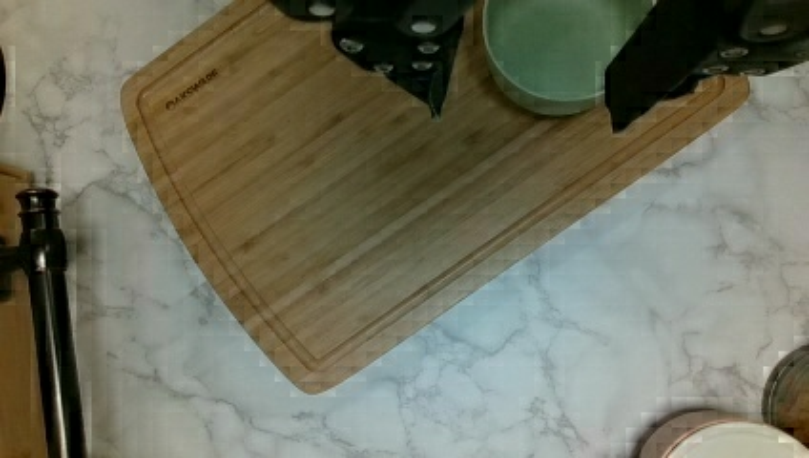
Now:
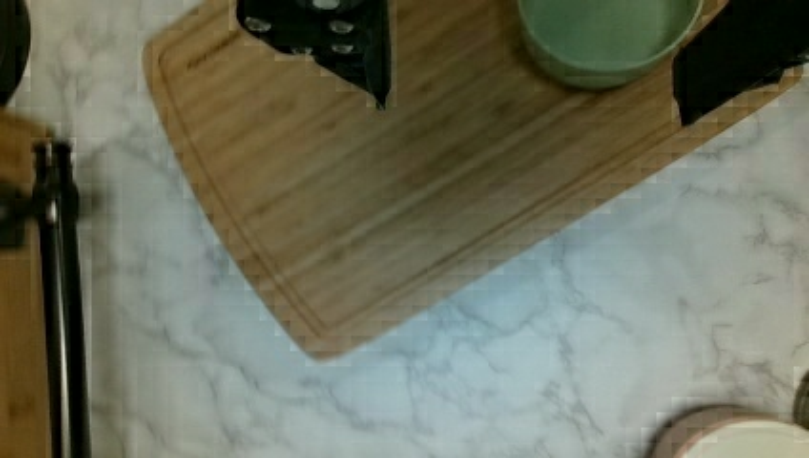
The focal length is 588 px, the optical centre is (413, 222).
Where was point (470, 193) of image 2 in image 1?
[448, 220]
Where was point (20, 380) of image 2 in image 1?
[13, 430]
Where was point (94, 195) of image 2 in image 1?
[79, 241]
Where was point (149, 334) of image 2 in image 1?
[139, 376]
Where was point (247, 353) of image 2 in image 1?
[237, 389]
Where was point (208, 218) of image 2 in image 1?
[193, 257]
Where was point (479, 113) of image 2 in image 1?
[453, 143]
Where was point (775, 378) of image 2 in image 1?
[744, 380]
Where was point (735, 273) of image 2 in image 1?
[700, 283]
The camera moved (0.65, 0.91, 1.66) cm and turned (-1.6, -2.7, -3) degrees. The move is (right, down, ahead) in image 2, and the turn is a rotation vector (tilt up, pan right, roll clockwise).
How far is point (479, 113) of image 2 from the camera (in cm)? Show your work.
In image 1: (453, 143)
Lens distortion: small
Without the rotation = (453, 143) rotated by (1.6, 2.7, 3) degrees = (486, 129)
Parallax in y = 129 - 113 = 16 px
Pixels from centre = 129 - 222 = -93 px
Depth = (focal length · move down - pixels from centre · move ahead) / parallax = (588 · 0.91 - (-93) · 1.66) / 16 = (535.08 - (-154.38)) / 16 = 689.46 / 16 = 43.1 cm
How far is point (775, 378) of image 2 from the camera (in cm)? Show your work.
In image 1: (744, 380)
Lens distortion: small
Without the rotation = (744, 380) rotated by (1.6, 2.7, 3) degrees = (770, 385)
Parallax in y = 385 - 378 = 7 px, too small to triangulate
Depth by eye ≈ 39.6 cm
